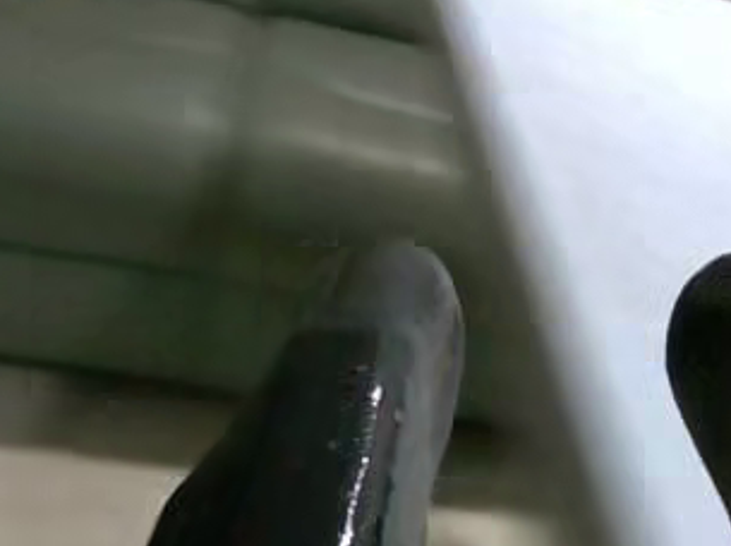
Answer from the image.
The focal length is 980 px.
Quick one: the spot at pixel x=686, y=413 nearer the lens than the spot at pixel x=590, y=314? (Y/N) Answer: Y
Check whether the distance from the camera to the spot at pixel x=307, y=334 is below 4 inches. (Y/N) Answer: Y
camera to the spot at pixel x=499, y=207 longer than camera to the spot at pixel x=389, y=472? (Y/N) Answer: Y
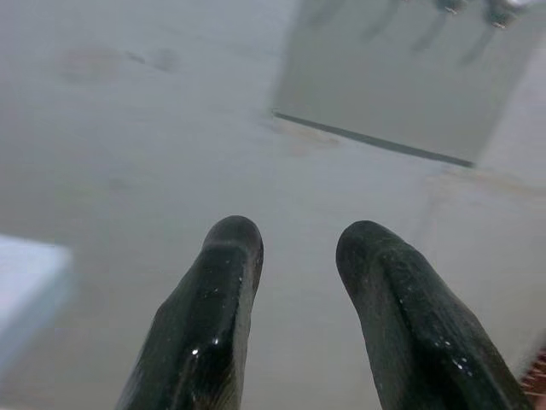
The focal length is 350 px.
Quick one: the spot at pixel x=246, y=247 nearer the lens than the spot at pixel x=403, y=162? (Y/N) Answer: Y
Check whether the distance from the camera to the spot at pixel x=439, y=24 is below 24 inches. (Y/N) Answer: Y
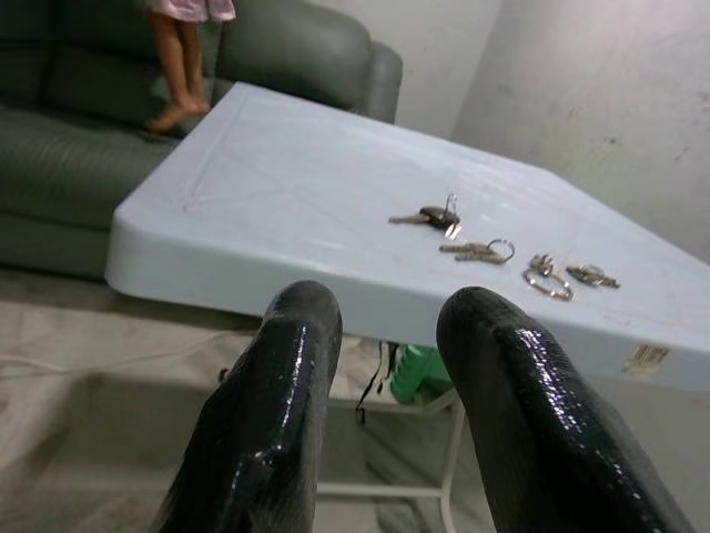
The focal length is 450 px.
Quick one: the spot at pixel x=303, y=160 nearer the lens than the spot at pixel x=474, y=199? (Y/N) Answer: Y
Check whether the distance from the camera to the spot at pixel x=234, y=239 is below 6 inches. (Y/N) Answer: N
